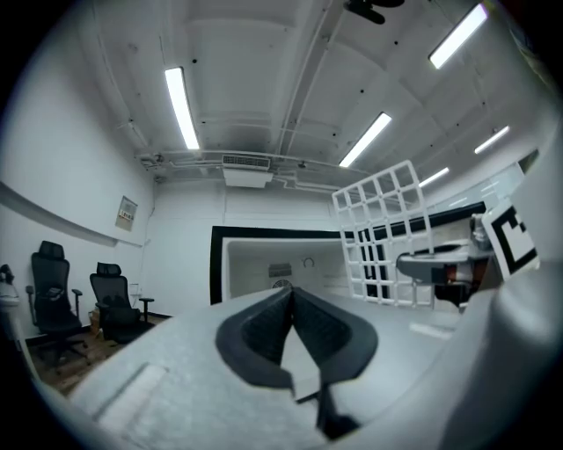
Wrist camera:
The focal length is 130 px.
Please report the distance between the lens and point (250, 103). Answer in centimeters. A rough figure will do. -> 165 centimeters.
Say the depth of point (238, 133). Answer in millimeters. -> 2160 millimeters.
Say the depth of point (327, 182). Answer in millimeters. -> 3184 millimeters.
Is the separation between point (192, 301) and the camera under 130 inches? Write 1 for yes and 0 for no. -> 1
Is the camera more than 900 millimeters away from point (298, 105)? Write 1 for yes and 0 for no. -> 1
